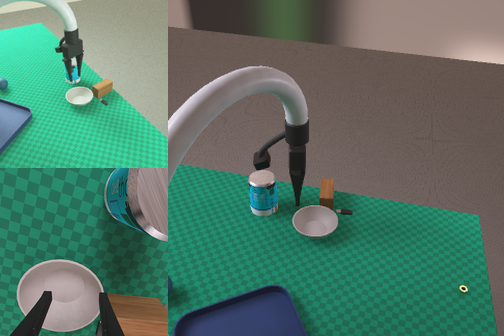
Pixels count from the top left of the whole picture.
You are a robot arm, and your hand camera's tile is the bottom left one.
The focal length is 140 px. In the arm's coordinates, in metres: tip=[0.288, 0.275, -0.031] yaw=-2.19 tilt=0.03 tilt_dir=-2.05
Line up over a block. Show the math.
Block: pixel (141, 315)
Spot straight below the gripper: (78, 265)
Gap right in the image ≈ 0.089 m
Gap up in the image ≈ -0.065 m
Image right, in the arm's axes = (cos(yaw), sin(yaw)) = (cos(-2.19), sin(-2.19)) = (-0.580, -0.814)
Image up, in the arm's axes = (-sin(yaw), cos(yaw)) = (0.814, -0.580)
Move = gap right × image right + gap up × image up = 0.089 × (-0.580, -0.814) + (-0.065) × (0.814, -0.580) = (-0.105, -0.035) m
Goal = tip + move = (0.288, 0.275) + (-0.105, -0.035) = (0.183, 0.240) m
Length of the move = √((-0.105)² + (-0.035)²) = 0.111 m
Lined up before the move (within 0.02 m)? 0.111 ≥ 0.02, so no
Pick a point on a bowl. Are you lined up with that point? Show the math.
Bowl: pixel (66, 293)
Spot straight below the gripper: (78, 265)
Gap right in the image ≈ -0.020 m
Gap up in the image ≈ -0.060 m
Image right, in the arm's axes = (cos(yaw), sin(yaw)) = (cos(-2.19), sin(-2.19)) = (-0.580, -0.814)
Image up, in the arm's axes = (-sin(yaw), cos(yaw)) = (0.814, -0.580)
Move = gap right × image right + gap up × image up = -0.020 × (-0.580, -0.814) + (-0.060) × (0.814, -0.580) = (-0.037, 0.051) m
Goal = tip + move = (0.288, 0.275) + (-0.037, 0.051) = (0.251, 0.326) m
Length of the move = √((-0.037)² + 0.051²) = 0.063 m
Lined up (within 0.02 m)? 0.063 ≥ 0.02, so no
